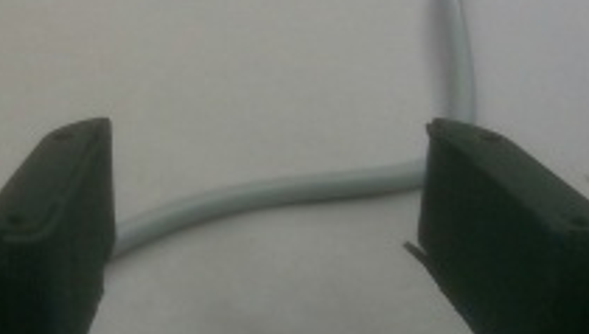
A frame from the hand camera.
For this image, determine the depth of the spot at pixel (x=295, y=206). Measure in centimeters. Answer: 17.4
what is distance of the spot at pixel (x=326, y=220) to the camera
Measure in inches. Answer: 6.8
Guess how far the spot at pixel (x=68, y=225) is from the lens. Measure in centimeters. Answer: 7.2
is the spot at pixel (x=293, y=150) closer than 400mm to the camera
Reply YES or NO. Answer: YES.
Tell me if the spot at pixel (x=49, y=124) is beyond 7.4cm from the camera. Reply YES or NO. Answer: YES.
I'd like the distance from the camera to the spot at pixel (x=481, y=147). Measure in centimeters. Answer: 9.4
